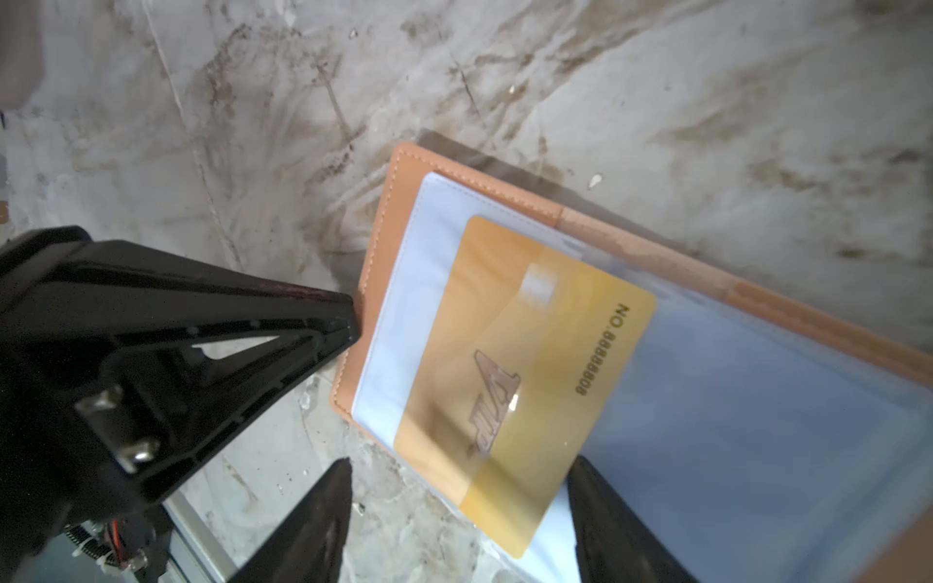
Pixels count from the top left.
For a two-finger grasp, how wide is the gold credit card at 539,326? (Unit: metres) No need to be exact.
0.05

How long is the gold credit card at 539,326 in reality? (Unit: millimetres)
84

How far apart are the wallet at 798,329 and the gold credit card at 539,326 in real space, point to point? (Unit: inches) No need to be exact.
2

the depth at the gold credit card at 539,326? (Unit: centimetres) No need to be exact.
9

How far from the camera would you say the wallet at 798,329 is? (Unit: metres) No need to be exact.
0.07

